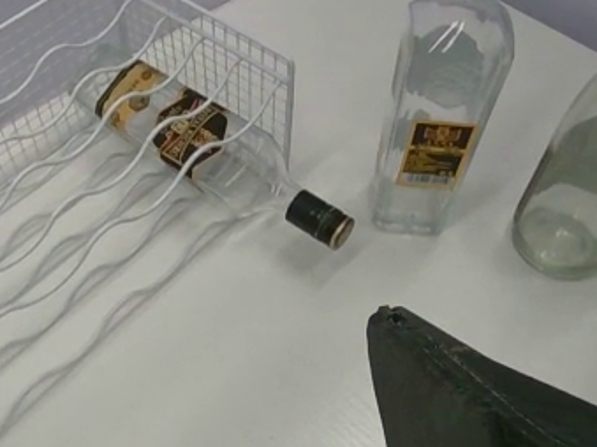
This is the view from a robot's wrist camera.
Q: Give the along-axis distance from the fingertip plane to the dark cap at 317,219.
A: 0.268 m
Q: Looking at the image, how far left or right of the fingertips is the dark cap at 317,219?
A: 0.091 m to the right
